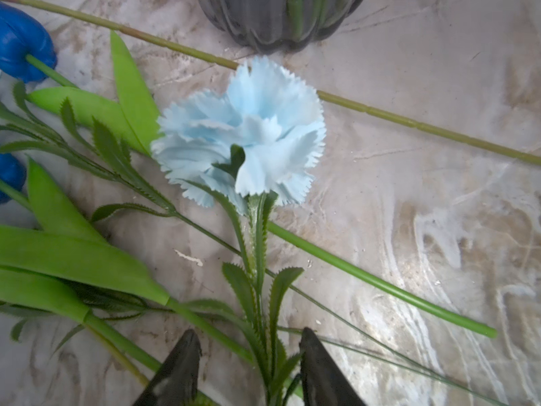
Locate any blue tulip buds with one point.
(7, 38)
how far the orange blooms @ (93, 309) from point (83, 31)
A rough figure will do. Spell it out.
not visible
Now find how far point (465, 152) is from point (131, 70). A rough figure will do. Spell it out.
nineteen centimetres
